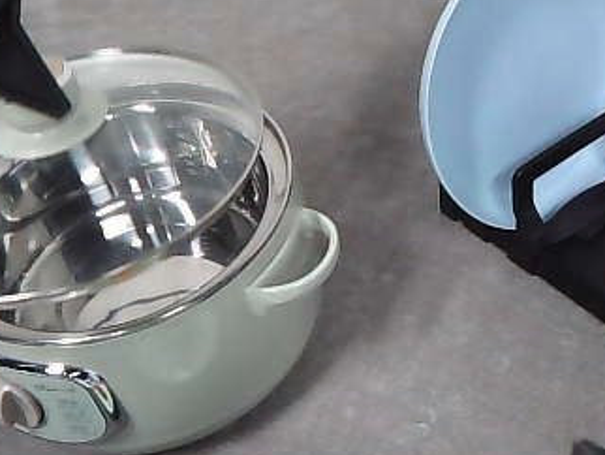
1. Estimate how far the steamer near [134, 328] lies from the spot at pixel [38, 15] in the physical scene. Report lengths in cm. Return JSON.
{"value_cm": 66.9}
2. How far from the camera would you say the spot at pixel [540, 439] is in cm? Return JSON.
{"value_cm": 52.2}
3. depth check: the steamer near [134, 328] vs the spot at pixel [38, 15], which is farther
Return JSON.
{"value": "spot at pixel [38, 15]"}
